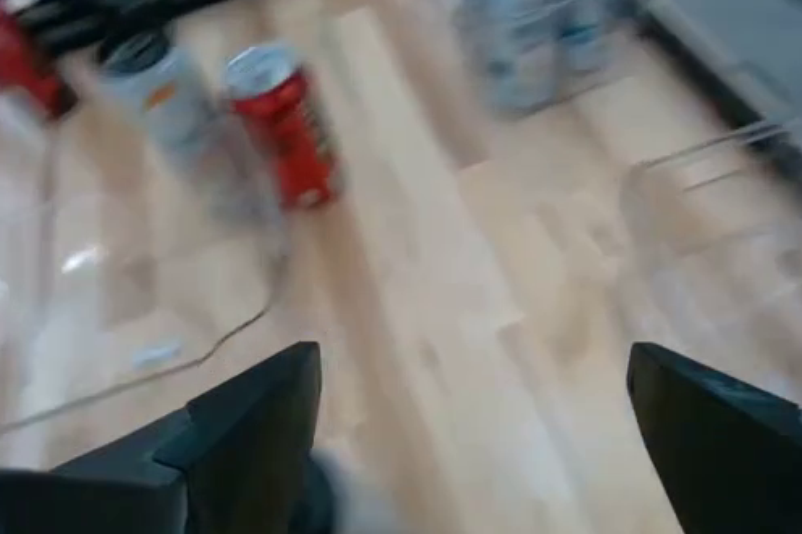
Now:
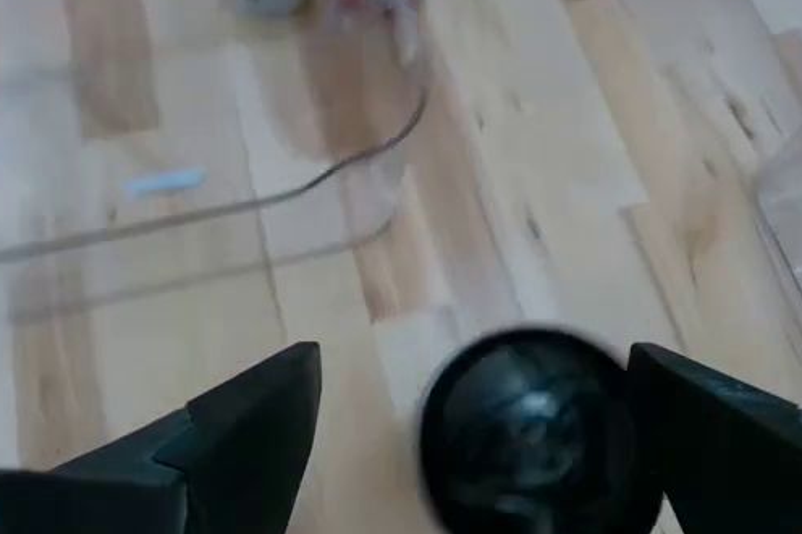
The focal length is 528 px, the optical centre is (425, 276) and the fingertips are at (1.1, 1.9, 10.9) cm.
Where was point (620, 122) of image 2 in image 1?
[499, 258]
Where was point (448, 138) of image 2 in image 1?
[361, 291]
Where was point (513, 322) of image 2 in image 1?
[416, 437]
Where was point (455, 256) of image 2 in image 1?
[368, 386]
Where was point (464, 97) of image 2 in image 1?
[374, 257]
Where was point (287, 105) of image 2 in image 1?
[242, 286]
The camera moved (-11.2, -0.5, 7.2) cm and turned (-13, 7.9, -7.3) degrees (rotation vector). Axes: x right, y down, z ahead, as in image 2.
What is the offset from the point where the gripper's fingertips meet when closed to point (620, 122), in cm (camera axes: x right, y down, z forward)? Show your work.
Same point in image 1: (499, 258)
Lens distortion: small
Without the rotation = (499, 258) rotated by (13, -7.9, 7.3) degrees = (436, 141)
Shift in x = 436 - 620 = -184 px
Pixels from centre = 436 - 425 = 11 px
Depth = (focal length * move right - pixels from centre * move ahead) / shift = (528 * (-11.2) - 11 * 7.2) / (-184) = (-5913.6 - 79.2) / (-184) = -5992.8 / (-184) = 32.6 cm
Right of the camera = (x - centre x) * depth / focal length = (620 - 425) * 32.6 / 528 = 12.0 cm
Down from the camera = (y - centre y) * depth / focal length = (122 - 276) * 32.6 / 528 = -9.5 cm
From the fingertips = (right, down, depth) - fingertips = (12.0, -9.5, 32.6) - (1.1, 1.9, 10.9) = (10.9, -11.4, 21.7) cm
Between the fingers? no
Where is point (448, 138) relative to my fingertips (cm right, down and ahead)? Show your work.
Same point in image 1: (361, 291)
Lens distortion: small
Without the rotation = (361, 291) rotated by (13, -7.9, 7.3) degrees = (289, 155)
Shift in x = 289 - 448 = -159 px
Pixels from centre = 289 - 425 = -136 px
Depth = (focal length * move right - pixels from centre * move ahead) / shift = (528 * (-11.2) - (-136) * 7.2) / (-159) = (-5913.6 - (-979.2)) / (-159) = -4934.4 / (-159) = 31.0 cm
Right of the camera = (x - centre x) * depth / focal length = (448 - 425) * 31.0 / 528 = 1.4 cm
Down from the camera = (y - centre y) * depth / focal length = (138 - 276) * 31.0 / 528 = -8.1 cm
From the fingertips = (right, down, depth) - fingertips = (1.4, -8.1, 31.0) - (1.1, 1.9, 10.9) = (0.3, -10.0, 20.1) cm
Between the fingers? no
